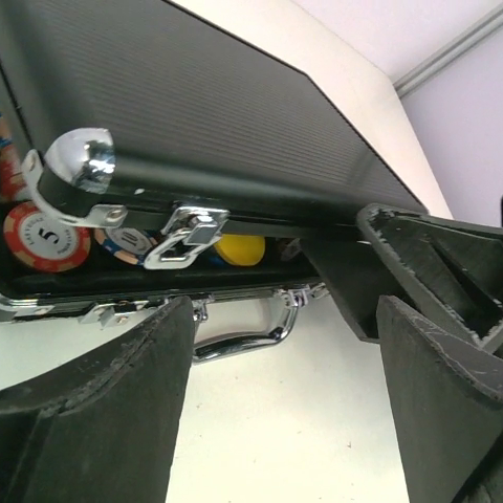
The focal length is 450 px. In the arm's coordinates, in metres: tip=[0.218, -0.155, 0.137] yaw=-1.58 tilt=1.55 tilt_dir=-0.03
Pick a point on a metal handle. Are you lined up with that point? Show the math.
Metal handle: at (227, 345)
Where the gripper would land if lowered vertically: (95, 405)
Gap right in the image ≈ 0.071 m
Gap up in the image ≈ 0.055 m
Image right, in the arm's axes = (cos(yaw), sin(yaw)) = (cos(-1.58), sin(-1.58)) = (-0.009, -1.000)
Image up, in the arm's axes = (-sin(yaw), cos(yaw)) = (1.000, -0.009)
Move = gap right × image right + gap up × image up = 0.071 × (-0.009, -1.000) + 0.055 × (1.000, -0.009) = (0.054, -0.071) m
New position = tip + move = (0.218, -0.155) + (0.054, -0.071) = (0.272, -0.226) m
Distance to move = √(0.054² + (-0.071)²) = 0.089 m
Lined up (within 0.02 m)? 0.089 ≥ 0.02, so no
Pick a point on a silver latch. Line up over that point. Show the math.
Silver latch: at (191, 231)
Where the gripper would land if lowered vertically: (95, 405)
Gap right in the image ≈ -0.018 m (as if seen from straight overhead; perspective puts the point's pixel right of the landing spot)
Gap up in the image ≈ 0.045 m
Image right, in the arm's axes = (cos(yaw), sin(yaw)) = (cos(-1.58), sin(-1.58)) = (-0.009, -1.000)
Image up, in the arm's axes = (-sin(yaw), cos(yaw)) = (1.000, -0.009)
Move = gap right × image right + gap up × image up = -0.018 × (-0.009, -1.000) + 0.045 × (1.000, -0.009) = (0.045, 0.018) m
New position = tip + move = (0.218, -0.155) + (0.045, 0.018) = (0.263, -0.137) m
Distance to move = √(0.045² + 0.018²) = 0.048 m
Lined up already (within 0.02 m)? 0.048 ≥ 0.02, so no
